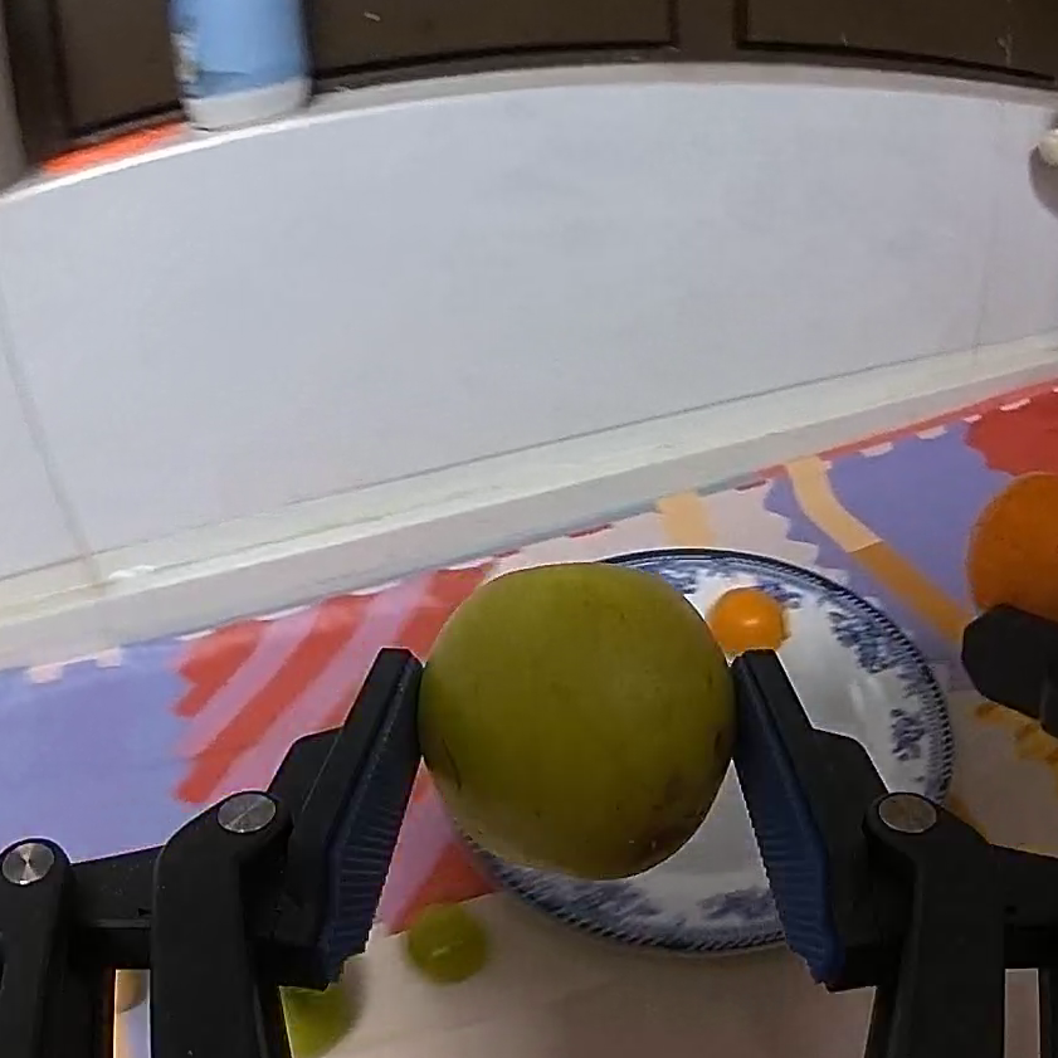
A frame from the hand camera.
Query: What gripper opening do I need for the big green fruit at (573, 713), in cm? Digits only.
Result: 4.3
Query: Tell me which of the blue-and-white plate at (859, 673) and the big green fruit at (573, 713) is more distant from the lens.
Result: blue-and-white plate
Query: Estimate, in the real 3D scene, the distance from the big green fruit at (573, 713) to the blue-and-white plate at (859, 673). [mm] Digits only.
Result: 277
